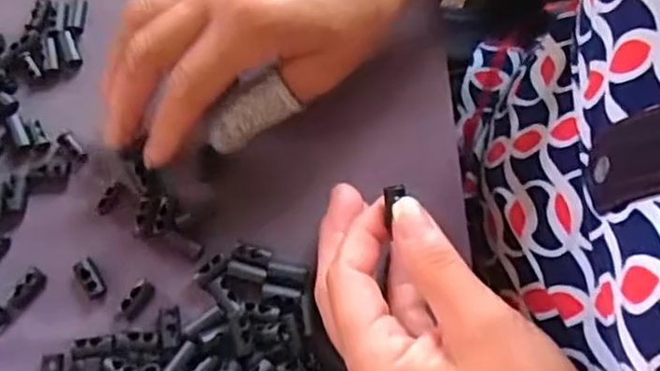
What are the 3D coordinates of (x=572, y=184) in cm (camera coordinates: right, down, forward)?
(10.6, -0.1, 29.6)

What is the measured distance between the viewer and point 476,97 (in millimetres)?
440

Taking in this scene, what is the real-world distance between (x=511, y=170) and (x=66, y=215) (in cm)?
21.7

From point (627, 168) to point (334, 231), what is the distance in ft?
0.407

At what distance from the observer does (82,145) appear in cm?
33.4

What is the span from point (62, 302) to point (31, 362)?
0.028 m

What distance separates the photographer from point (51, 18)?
349 mm

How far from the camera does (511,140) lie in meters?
0.339

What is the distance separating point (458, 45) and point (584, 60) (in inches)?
7.26

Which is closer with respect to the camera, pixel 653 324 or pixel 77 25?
pixel 653 324

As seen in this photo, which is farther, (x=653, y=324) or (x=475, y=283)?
(x=475, y=283)

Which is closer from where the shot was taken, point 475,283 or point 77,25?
point 475,283

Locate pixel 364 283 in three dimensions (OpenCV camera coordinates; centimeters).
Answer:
(1.3, 3.7, 26.5)

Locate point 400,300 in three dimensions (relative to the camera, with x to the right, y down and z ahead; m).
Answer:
(0.032, 0.050, 0.309)

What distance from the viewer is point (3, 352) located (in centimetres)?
31.3

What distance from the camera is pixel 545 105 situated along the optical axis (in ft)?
1.075

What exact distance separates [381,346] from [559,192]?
11.2 cm

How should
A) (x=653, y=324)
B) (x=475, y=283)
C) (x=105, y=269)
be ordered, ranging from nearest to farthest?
(x=653, y=324), (x=475, y=283), (x=105, y=269)

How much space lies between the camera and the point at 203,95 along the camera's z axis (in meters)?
0.280

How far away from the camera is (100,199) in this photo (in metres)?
0.333

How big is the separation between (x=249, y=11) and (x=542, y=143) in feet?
0.497

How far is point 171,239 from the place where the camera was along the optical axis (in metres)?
0.325

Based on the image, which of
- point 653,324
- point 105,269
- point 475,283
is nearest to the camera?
point 653,324
